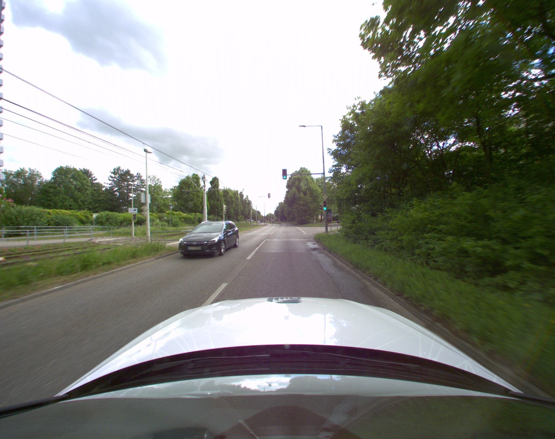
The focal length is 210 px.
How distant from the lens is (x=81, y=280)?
16.9 ft

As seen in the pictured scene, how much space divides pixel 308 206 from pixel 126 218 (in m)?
38.8

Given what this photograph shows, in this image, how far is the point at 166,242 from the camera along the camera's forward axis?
32.9 feet

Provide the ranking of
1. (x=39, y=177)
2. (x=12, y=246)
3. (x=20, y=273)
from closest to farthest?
(x=20, y=273)
(x=12, y=246)
(x=39, y=177)

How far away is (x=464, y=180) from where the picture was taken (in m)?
11.0

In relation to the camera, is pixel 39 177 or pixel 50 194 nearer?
pixel 50 194

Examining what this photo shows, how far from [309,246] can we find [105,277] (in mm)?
8445

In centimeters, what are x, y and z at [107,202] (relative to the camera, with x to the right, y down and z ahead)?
(-6042, -558, 7220)

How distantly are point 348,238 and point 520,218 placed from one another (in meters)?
7.83

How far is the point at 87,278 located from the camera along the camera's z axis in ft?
17.3

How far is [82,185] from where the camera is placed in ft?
225

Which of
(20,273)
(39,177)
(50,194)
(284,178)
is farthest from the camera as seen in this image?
(39,177)

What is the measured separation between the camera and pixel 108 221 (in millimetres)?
24920

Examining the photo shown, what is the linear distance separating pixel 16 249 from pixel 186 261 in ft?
36.1

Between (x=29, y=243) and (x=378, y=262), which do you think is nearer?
(x=378, y=262)

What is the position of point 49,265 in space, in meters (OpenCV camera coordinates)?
(-5.77, 1.17, 5.18)

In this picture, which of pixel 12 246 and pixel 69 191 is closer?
pixel 12 246

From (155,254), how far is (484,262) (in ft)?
33.7

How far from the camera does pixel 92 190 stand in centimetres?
7189

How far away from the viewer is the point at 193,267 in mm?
6774

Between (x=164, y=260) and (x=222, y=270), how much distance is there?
3.18 m

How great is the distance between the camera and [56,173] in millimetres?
65240

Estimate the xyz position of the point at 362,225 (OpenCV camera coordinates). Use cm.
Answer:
(381, 35, 972)
